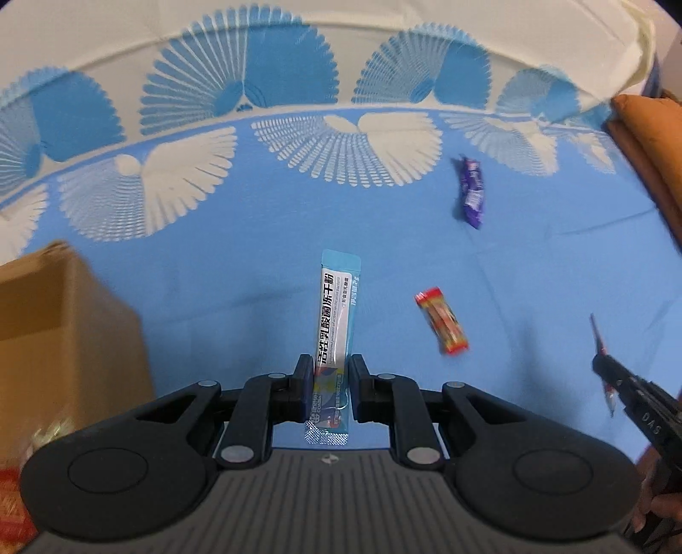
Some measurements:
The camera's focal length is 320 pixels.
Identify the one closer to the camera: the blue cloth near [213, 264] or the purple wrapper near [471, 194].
the blue cloth
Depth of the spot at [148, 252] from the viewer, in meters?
~0.294 m
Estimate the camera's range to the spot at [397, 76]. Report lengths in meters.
~0.393 m
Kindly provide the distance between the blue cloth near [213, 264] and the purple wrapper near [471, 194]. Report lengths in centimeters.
~30.6 cm
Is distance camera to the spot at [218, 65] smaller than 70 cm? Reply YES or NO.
YES
